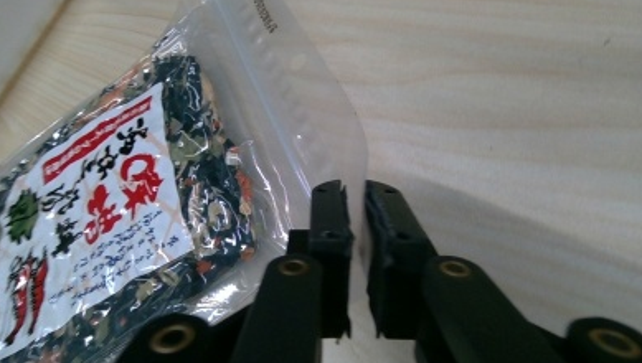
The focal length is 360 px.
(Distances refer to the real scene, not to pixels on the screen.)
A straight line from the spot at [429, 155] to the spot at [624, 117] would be 2.1 inches long.
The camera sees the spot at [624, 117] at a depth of 4.0 inches.
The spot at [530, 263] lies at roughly 4.0 inches from the camera.
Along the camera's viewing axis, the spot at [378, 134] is 5.3 inches out.
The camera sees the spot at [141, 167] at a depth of 6.2 inches.
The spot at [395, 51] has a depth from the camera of 5.6 inches.
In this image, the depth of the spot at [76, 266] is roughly 6.2 inches.
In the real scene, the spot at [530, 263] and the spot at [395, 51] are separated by 3.5 inches, point to point.
